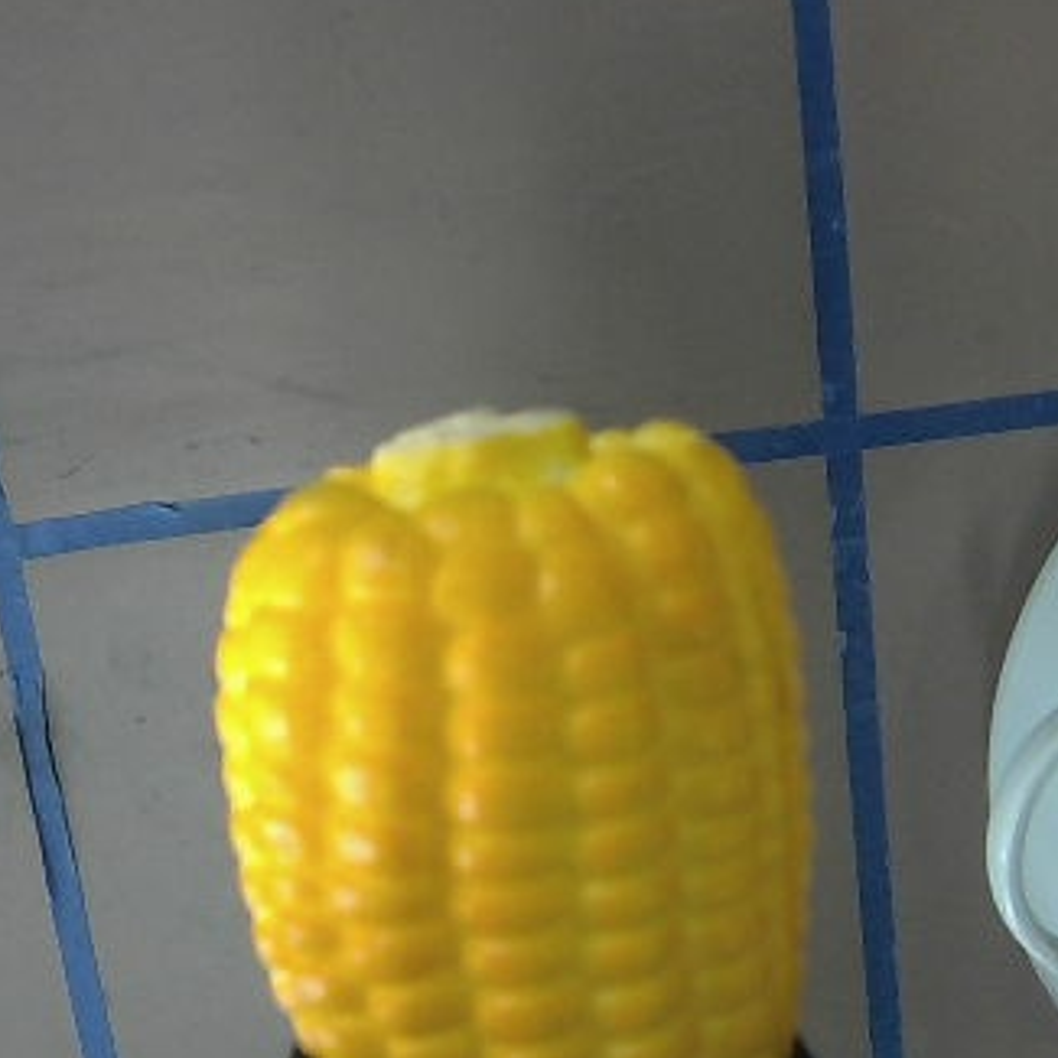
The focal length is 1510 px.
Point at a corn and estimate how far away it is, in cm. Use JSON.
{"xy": [512, 714], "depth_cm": 10.8}
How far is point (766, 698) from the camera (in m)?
0.116
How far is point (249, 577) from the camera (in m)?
0.118
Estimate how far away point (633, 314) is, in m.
0.411
